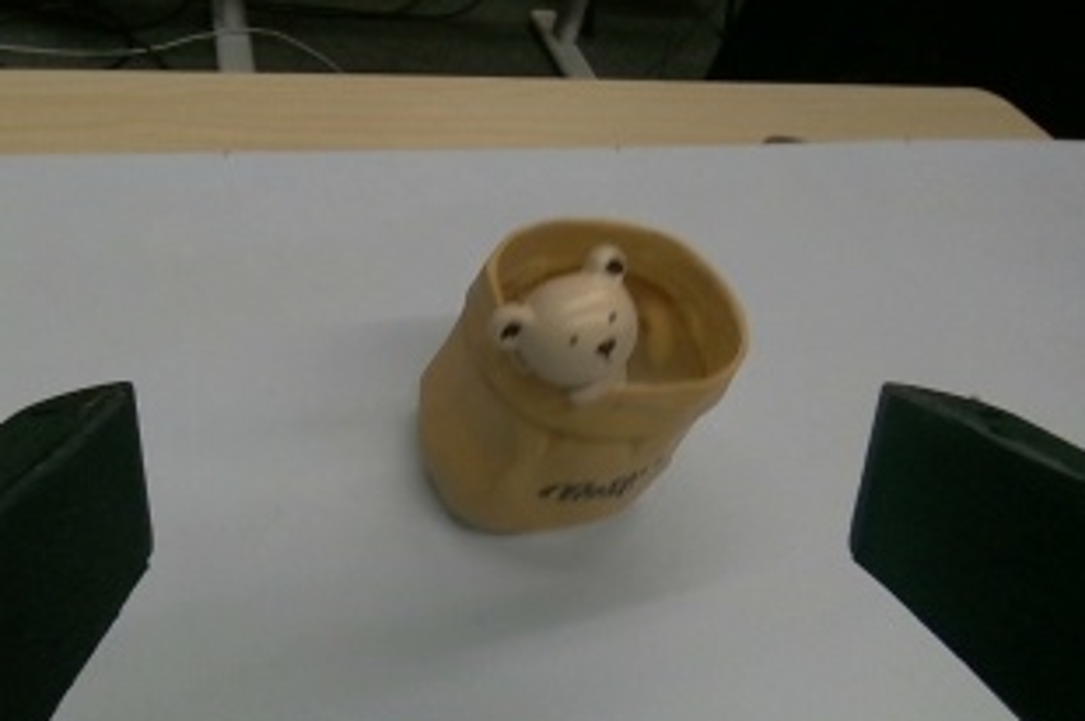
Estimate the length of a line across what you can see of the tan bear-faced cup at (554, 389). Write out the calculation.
Real span ~ 10.9 cm
Edge pixels: (455, 516), (674, 238)
Span in the image = sqrt((674 - 455)**2 + (516 - 238)**2) = 354 px
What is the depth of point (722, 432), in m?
0.293
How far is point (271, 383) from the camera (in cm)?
26.7
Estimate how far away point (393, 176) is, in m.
0.349
